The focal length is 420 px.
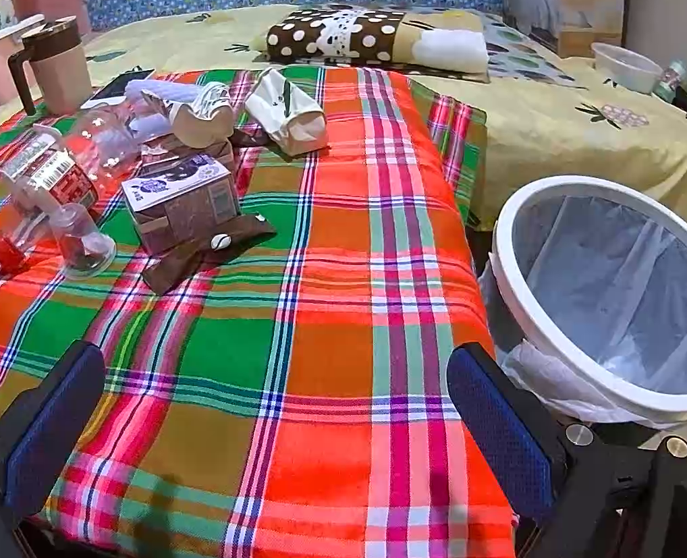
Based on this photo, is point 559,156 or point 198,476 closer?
point 198,476

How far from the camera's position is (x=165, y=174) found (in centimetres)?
26.4

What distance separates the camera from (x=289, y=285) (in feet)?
0.777

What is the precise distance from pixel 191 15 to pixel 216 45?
44.2 centimetres

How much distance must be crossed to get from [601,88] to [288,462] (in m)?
1.060

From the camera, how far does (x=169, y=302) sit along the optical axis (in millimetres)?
222

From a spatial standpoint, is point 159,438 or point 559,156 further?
point 559,156

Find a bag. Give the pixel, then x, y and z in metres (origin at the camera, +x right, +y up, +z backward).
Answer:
(619, 297), at (0.291, -0.027, -0.364)

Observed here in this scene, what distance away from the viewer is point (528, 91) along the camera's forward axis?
72.0cm

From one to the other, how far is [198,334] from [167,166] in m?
0.140

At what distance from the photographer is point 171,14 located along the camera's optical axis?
1.223 metres

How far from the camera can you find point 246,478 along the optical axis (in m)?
0.153

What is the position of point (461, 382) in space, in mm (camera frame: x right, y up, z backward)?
(34, -29, -112)

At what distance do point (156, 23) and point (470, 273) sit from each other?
143.7 cm

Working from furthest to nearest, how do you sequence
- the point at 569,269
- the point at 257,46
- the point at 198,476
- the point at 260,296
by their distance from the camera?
the point at 257,46, the point at 569,269, the point at 260,296, the point at 198,476

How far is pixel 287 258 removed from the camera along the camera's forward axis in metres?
0.256

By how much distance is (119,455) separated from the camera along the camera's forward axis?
150mm

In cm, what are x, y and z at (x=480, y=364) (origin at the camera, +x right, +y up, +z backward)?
(3.6, -2.3, -10.4)
